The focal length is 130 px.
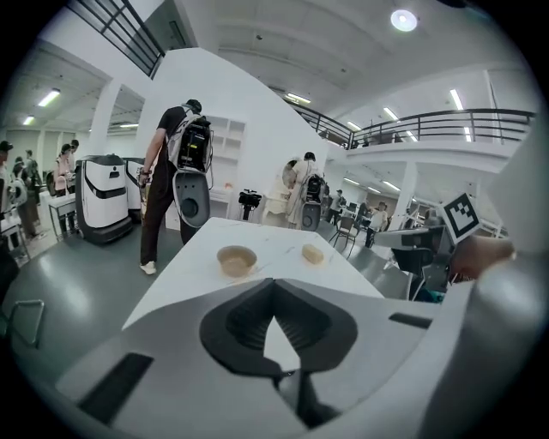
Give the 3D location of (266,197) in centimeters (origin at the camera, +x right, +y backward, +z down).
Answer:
(-12.1, -219.8, -33.5)

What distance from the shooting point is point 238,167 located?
2.146 m

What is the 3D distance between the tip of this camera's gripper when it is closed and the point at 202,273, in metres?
0.314

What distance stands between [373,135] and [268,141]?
4.065 meters

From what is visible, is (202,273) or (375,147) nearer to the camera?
(202,273)

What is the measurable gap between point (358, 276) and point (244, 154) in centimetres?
235.5

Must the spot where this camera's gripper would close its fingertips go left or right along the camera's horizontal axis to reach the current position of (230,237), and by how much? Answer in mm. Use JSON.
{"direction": "left", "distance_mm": 202}

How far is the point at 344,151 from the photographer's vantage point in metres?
4.305

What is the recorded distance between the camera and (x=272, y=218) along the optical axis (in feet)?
7.805

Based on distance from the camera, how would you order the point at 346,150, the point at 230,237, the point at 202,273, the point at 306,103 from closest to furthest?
the point at 202,273 < the point at 230,237 < the point at 346,150 < the point at 306,103

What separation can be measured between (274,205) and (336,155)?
3.826 m

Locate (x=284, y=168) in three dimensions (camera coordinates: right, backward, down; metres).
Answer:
(0.215, -2.434, -0.953)

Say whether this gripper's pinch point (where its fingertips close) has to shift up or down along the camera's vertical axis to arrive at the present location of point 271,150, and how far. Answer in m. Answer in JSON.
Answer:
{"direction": "up", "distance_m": 1.310}

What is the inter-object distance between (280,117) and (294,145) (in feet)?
1.969

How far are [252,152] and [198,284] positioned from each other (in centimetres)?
234.3

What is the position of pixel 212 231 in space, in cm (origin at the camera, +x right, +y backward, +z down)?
(-28.5, -56.9, 6.5)

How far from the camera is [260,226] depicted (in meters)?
0.764

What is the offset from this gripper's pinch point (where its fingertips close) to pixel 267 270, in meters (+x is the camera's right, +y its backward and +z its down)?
(-0.028, -0.297, 0.123)

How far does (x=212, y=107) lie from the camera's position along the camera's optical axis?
5.673ft

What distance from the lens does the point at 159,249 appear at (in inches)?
51.47

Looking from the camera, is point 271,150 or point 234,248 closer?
point 234,248

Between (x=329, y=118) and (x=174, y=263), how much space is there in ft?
18.556

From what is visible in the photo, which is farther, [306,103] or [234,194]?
[306,103]

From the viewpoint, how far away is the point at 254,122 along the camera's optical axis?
2014 millimetres

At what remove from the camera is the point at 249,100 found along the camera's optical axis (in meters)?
1.851

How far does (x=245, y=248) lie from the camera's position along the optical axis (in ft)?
1.354

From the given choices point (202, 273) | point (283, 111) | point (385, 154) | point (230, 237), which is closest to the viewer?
point (202, 273)
